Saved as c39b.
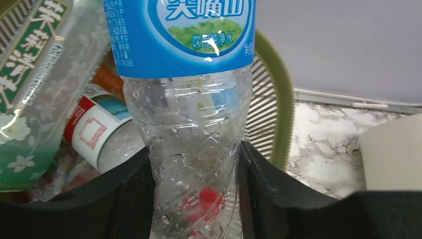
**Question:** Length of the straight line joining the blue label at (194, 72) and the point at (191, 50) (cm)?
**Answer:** ~0.8 centimeters

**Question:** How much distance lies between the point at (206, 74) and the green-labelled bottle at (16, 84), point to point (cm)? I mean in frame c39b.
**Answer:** That's roughly 14.8 centimeters.

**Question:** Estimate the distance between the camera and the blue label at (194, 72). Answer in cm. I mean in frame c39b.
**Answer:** 9.4 centimeters.

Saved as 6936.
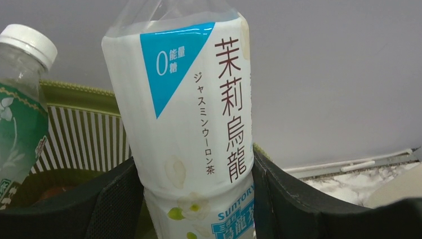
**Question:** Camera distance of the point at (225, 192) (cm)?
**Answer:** The depth is 10.6 centimeters.

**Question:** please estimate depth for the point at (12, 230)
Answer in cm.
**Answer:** About 4.6 centimeters.

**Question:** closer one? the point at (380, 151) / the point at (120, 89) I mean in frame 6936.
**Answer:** I'd say the point at (120, 89).

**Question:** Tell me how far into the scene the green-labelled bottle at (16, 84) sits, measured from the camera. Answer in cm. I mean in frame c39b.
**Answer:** Roughly 17.3 centimeters.

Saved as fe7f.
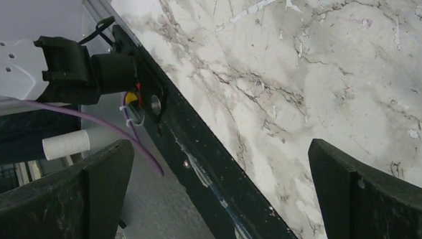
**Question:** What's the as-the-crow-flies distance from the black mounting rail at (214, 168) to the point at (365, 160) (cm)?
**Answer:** That's roughly 20.3 centimeters.

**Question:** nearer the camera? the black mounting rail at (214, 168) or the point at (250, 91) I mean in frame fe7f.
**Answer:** The point at (250, 91) sits closer.

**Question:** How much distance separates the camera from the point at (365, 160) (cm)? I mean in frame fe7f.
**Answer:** It's 21.7 centimeters away.

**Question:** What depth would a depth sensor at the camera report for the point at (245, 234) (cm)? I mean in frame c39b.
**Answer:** About 11.5 centimeters.

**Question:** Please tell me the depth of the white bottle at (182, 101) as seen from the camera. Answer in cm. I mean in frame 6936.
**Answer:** Close to 8.8 centimeters.

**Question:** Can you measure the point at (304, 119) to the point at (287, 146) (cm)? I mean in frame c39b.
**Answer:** They're about 42.2 centimeters apart.

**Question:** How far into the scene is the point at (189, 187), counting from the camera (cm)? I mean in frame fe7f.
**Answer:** I'd say 44.6 centimeters.

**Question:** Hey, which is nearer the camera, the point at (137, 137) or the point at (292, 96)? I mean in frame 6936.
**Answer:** The point at (137, 137) is closer.

